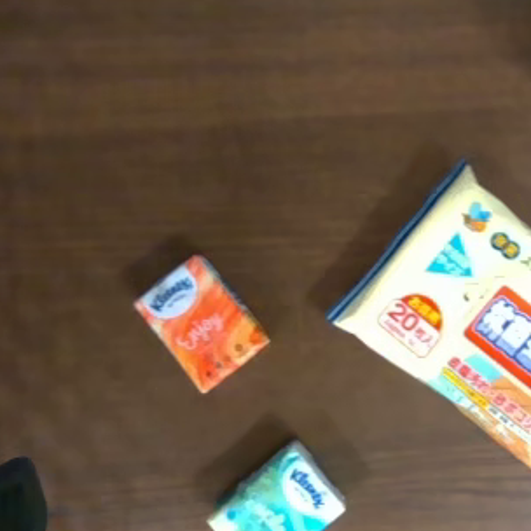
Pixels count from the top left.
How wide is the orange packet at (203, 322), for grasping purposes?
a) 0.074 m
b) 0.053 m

a

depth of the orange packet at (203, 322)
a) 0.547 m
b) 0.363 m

b

